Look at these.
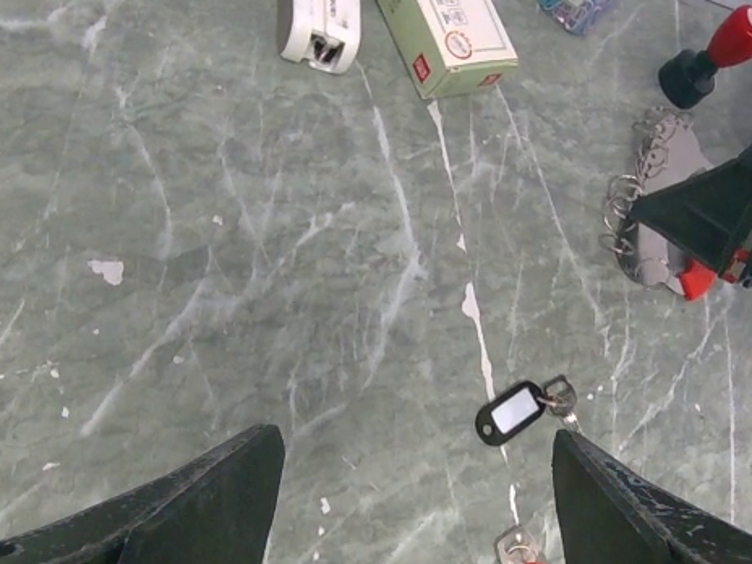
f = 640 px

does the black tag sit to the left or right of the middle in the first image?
right
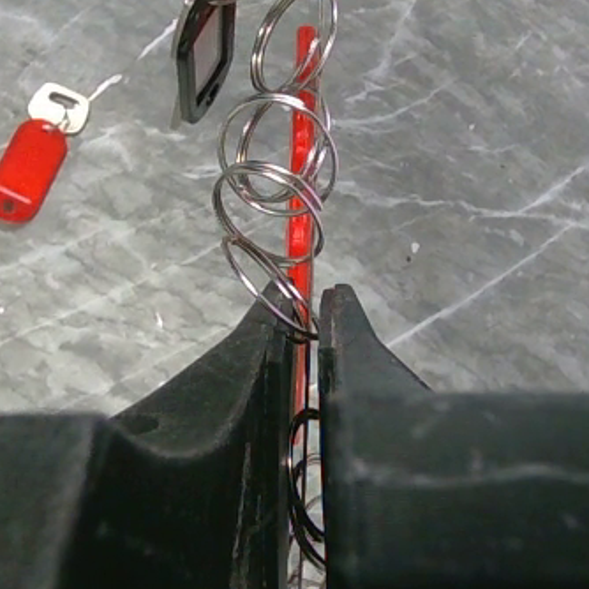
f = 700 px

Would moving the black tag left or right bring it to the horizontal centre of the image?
right
